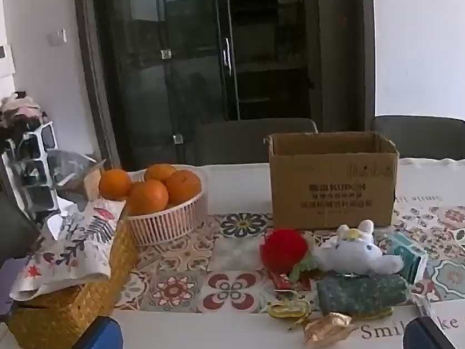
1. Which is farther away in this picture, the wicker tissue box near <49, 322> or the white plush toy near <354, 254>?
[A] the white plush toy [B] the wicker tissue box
A
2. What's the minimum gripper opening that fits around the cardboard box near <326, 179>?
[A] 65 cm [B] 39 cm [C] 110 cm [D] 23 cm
D
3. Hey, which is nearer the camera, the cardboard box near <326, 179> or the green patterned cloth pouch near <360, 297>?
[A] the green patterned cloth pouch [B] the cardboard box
A
